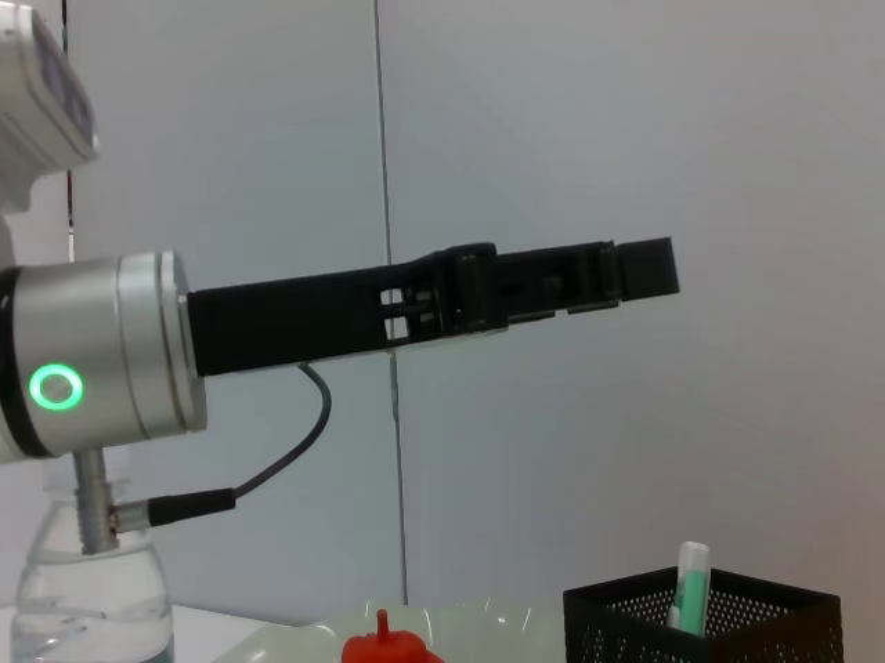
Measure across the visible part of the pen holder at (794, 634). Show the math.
True span ≈ 9.5 cm
Opposite edges: (564, 615), (840, 615)
Span in pixels = 840 − 564 = 276 px
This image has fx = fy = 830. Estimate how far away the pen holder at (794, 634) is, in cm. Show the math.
Distance from the camera = focal length × true span / span in pixels = 830 × 9.5 / 276 = 28.6 cm
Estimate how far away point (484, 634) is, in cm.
48.6
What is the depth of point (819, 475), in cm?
45.4
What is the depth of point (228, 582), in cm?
72.7
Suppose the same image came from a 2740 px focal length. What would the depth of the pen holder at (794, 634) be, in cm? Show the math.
Distance from the camera = focal length × true span / span in pixels = 2740 × 9.5 / 276 = 94.3 cm
